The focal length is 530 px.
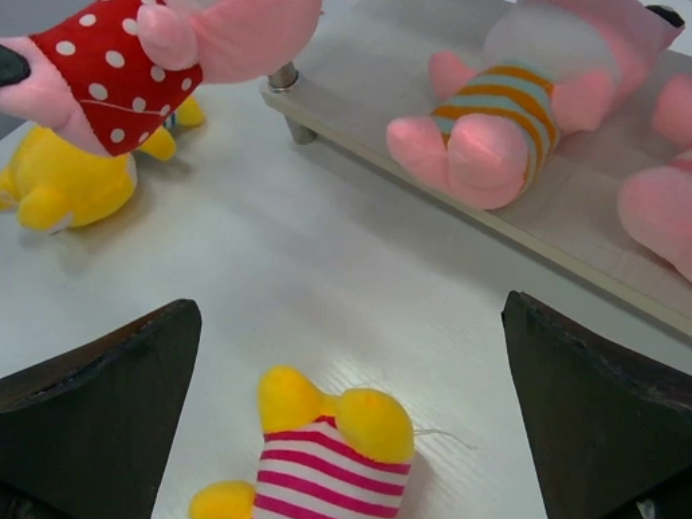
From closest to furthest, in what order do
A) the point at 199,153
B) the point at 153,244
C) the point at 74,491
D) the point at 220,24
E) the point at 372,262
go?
the point at 74,491 < the point at 220,24 < the point at 372,262 < the point at 153,244 < the point at 199,153

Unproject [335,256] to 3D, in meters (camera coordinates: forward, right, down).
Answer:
(0.424, -0.008, -0.002)

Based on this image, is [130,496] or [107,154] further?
[107,154]

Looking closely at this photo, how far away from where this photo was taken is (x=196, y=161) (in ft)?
1.702

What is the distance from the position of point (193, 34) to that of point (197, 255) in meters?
0.228

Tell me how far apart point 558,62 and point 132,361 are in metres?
0.280

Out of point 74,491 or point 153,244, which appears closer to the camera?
point 74,491

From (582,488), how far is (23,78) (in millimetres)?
272

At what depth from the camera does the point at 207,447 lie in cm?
36.6

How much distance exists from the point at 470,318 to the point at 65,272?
354 millimetres

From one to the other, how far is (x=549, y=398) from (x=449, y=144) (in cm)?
18.8

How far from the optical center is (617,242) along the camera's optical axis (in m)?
0.306

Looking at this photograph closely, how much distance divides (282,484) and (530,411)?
187mm

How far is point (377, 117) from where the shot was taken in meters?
0.404

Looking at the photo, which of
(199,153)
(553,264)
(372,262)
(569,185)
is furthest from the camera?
(199,153)

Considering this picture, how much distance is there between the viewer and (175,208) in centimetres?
49.2

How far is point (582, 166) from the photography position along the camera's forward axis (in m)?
0.339

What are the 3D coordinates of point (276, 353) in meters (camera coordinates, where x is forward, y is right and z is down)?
(0.391, -0.050, 0.068)

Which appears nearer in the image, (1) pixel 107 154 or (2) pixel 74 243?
(1) pixel 107 154

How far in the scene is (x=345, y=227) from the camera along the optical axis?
1.434 ft

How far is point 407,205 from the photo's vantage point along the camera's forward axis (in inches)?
17.13

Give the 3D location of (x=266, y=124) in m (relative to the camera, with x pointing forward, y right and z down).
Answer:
(0.526, -0.079, -0.135)

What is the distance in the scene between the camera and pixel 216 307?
1.390 feet
